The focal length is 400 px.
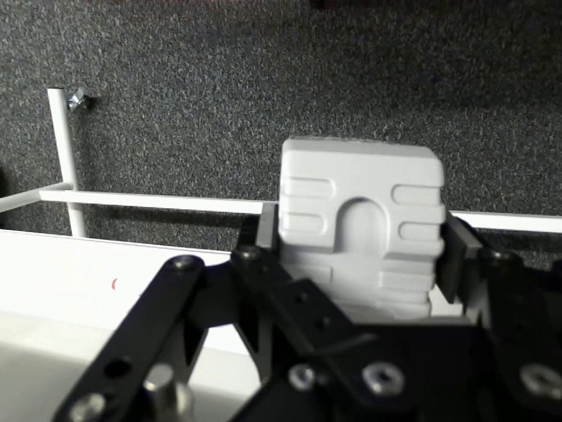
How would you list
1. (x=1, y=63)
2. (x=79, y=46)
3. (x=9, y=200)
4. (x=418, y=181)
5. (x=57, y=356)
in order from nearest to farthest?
(x=418, y=181)
(x=57, y=356)
(x=9, y=200)
(x=79, y=46)
(x=1, y=63)

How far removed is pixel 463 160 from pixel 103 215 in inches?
41.34

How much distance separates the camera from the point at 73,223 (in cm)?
117.1

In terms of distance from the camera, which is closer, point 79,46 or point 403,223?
point 403,223

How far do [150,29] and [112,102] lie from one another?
23.9 cm

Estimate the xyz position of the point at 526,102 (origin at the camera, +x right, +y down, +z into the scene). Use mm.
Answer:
(515, -227, 865)

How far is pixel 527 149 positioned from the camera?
0.89 meters

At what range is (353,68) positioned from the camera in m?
0.94

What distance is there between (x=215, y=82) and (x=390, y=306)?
98.9 centimetres

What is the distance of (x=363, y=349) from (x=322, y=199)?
73 millimetres

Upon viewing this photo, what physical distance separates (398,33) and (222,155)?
20.46 inches

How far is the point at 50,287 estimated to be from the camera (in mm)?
457

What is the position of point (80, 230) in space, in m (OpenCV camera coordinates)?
(-0.603, 0.059, 1.181)

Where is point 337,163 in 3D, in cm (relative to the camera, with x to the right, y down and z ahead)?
(2.1, -1.7, 14.7)

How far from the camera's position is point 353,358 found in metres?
0.08

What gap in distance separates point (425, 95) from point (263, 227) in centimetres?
86.9

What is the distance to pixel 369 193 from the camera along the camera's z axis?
0.480 feet

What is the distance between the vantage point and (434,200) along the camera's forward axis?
0.15 metres

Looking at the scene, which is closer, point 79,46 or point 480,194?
point 480,194

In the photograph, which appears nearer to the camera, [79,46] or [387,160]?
[387,160]

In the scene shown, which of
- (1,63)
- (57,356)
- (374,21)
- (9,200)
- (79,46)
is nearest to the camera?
(57,356)

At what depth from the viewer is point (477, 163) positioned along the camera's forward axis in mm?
922

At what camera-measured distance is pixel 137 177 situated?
46.80 inches
